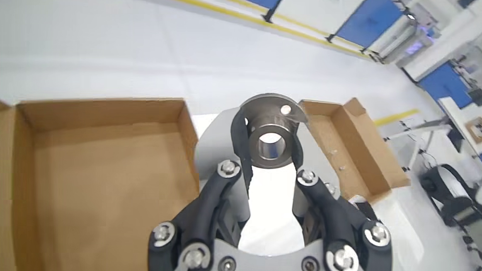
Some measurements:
1. To pick up the metal flanged bushing seen at (273, 117), how wide is it across?
A grasp on the metal flanged bushing seen at (273, 117) requires a jaw opening of about 3.3 cm.
2. Give the depth of the metal flanged bushing seen at (273, 117) relative to the camera.
The distance from the camera to the metal flanged bushing seen at (273, 117) is 13.1 cm.
3. The metal flanged bushing seen at (273, 117) — real length?
Measured end to end, the metal flanged bushing seen at (273, 117) is approximately 5.1 cm.
